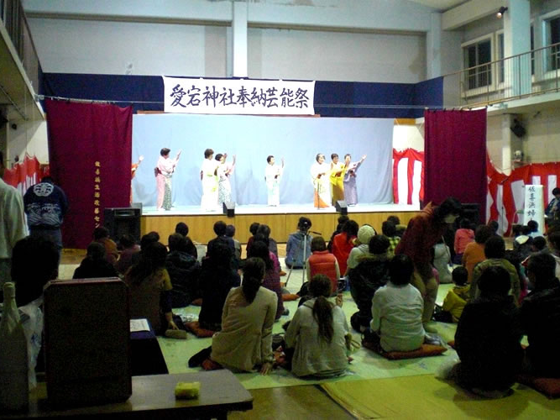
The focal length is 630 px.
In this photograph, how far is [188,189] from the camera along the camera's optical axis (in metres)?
14.7

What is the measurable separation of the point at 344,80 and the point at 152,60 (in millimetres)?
4676

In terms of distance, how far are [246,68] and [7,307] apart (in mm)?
13768

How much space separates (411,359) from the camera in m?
4.41

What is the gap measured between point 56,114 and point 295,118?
21.9 feet

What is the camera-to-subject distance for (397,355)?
14.4 feet

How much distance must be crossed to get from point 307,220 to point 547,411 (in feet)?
14.1

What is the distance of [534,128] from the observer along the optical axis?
13.4m

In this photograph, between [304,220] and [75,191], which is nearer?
[304,220]

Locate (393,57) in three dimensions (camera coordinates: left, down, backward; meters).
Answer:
(-2.87, -3.86, -16.03)

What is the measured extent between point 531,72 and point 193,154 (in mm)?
7597

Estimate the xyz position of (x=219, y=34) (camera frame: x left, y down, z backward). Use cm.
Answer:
(142, -415, -1497)

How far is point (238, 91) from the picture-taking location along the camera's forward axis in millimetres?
11164

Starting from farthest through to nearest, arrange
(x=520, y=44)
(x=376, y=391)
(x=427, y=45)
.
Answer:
(x=427, y=45) > (x=520, y=44) > (x=376, y=391)

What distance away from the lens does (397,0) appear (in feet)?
51.1

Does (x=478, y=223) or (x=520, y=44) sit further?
(x=520, y=44)

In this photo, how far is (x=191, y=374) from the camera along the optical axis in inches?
71.9

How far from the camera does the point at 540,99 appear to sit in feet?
39.5

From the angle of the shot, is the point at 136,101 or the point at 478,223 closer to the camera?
the point at 478,223

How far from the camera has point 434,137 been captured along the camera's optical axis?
11.5 m

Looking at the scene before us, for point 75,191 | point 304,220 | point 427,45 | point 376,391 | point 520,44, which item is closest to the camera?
point 376,391

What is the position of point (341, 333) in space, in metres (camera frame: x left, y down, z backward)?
(-0.39, 0.78, -4.01)

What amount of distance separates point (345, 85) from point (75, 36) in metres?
6.31
